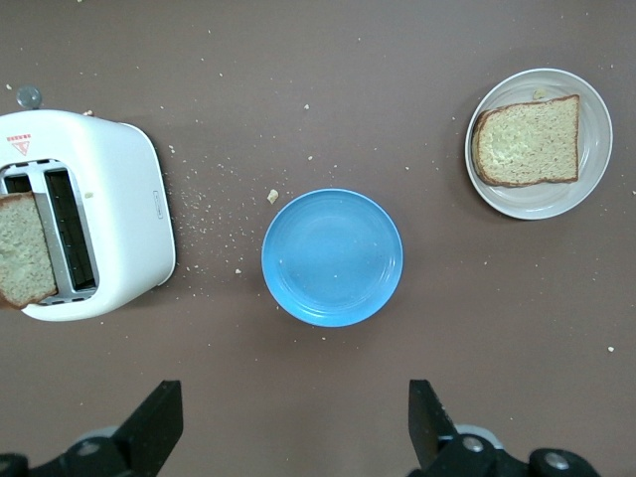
In the wrist view, how should the gripper be shifted to sit in line with the blue plate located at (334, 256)? Tell me briefly. Adjust 2.8 centimetres to the right and 0.7 centimetres up.
Find the left/right offset of the toaster relative to the tips of the gripper. Tell me briefly. Something like 21.1 centimetres to the left.
In the wrist-mounted camera's frame, is an up or a down shift needed to point at the toaster? Tell me briefly. Up in the wrist-cam view.
